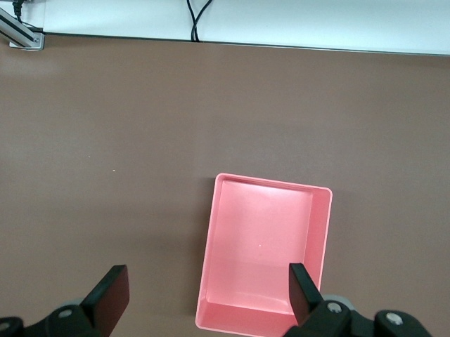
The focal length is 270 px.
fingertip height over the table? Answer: The tips are 0.491 metres up.
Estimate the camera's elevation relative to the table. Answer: The camera is at 0.656 metres.
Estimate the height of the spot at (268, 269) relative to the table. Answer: Its height is 0.000 metres.
